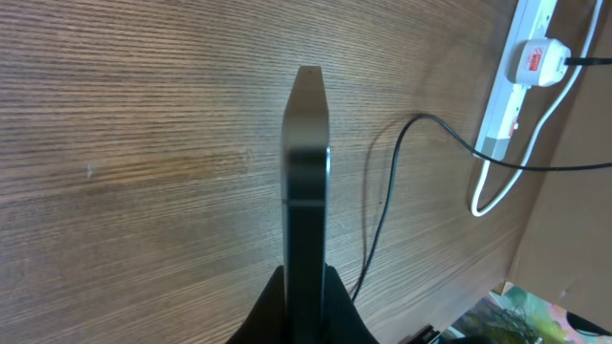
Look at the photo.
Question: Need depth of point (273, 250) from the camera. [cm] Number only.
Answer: 24.6

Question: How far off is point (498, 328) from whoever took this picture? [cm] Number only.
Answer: 195.8

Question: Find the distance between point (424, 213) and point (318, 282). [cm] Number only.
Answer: 35.2

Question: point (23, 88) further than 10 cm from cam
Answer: Yes

